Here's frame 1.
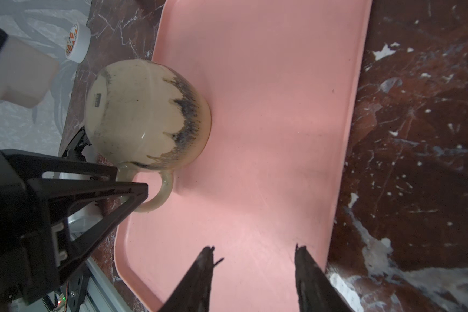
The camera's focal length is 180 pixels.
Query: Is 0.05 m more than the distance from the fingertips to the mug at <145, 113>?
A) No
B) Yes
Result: A
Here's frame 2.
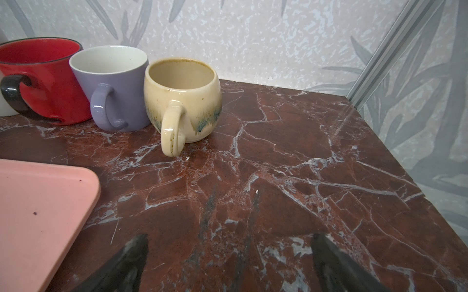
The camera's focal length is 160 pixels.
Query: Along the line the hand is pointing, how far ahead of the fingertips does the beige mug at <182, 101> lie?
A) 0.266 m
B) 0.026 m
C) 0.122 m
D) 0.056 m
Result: C
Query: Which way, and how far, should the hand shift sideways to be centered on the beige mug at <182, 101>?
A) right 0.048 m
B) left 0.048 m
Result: B
